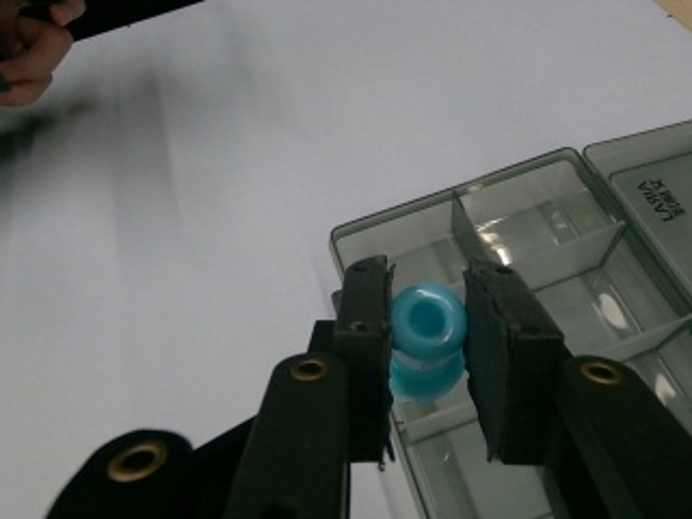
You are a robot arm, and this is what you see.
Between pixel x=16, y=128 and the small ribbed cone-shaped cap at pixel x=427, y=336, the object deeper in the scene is pixel x=16, y=128.
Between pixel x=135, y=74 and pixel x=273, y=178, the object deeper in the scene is pixel x=135, y=74.
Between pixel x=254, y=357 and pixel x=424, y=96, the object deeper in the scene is pixel x=424, y=96.
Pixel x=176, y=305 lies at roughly 27.6 centimetres from the camera.
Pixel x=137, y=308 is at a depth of 28.0 centimetres.
